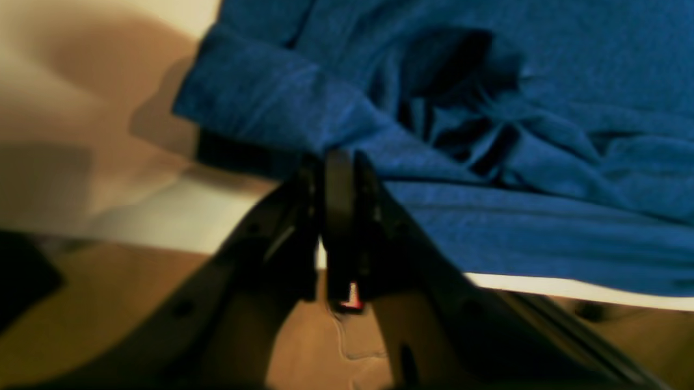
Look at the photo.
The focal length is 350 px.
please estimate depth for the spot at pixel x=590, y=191 19.0 cm
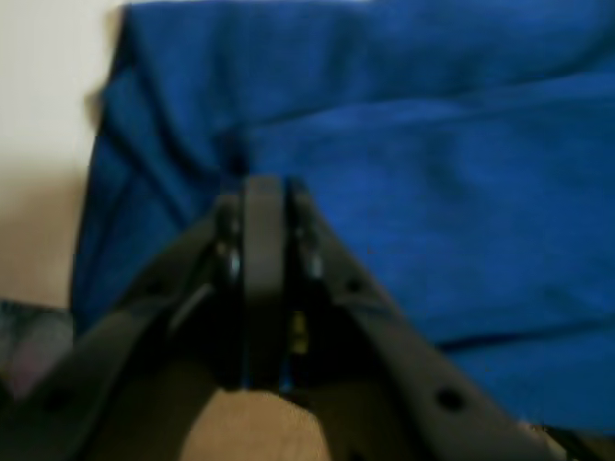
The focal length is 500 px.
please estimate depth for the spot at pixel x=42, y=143 17.9 cm
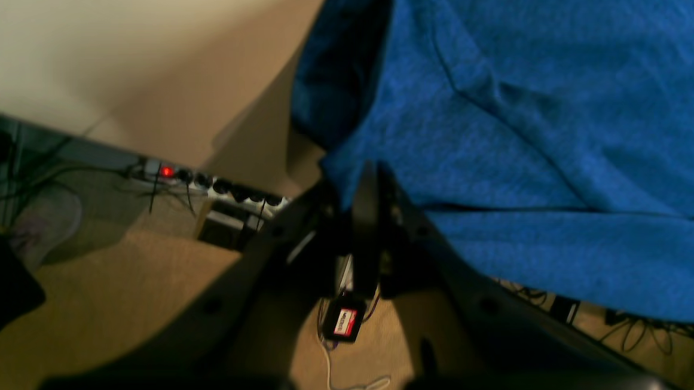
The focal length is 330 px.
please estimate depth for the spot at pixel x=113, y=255 81.5 cm
